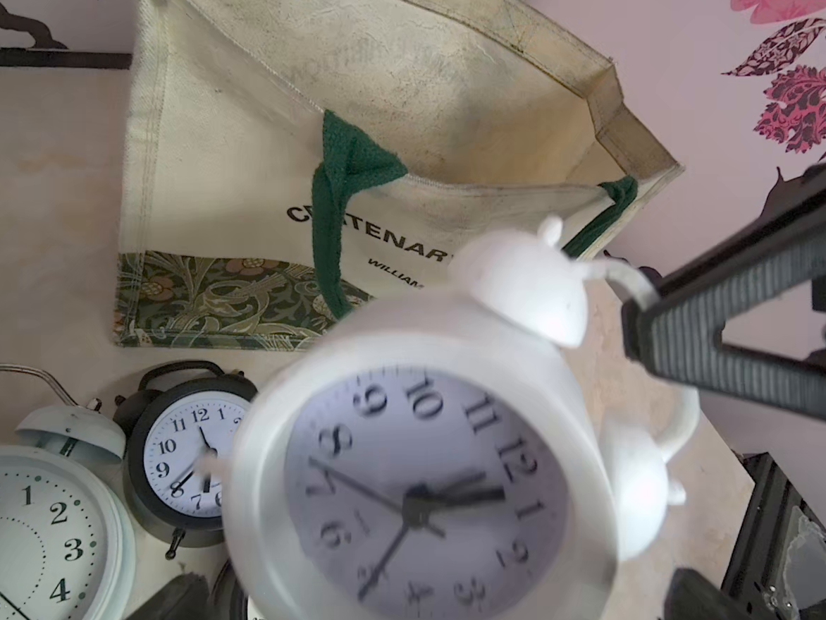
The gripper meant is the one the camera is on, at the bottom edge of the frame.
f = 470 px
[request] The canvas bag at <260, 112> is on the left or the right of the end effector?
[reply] left
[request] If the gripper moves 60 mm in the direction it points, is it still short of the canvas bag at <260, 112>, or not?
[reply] yes
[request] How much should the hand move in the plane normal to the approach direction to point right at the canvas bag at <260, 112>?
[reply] left: 67 mm; up: 77 mm
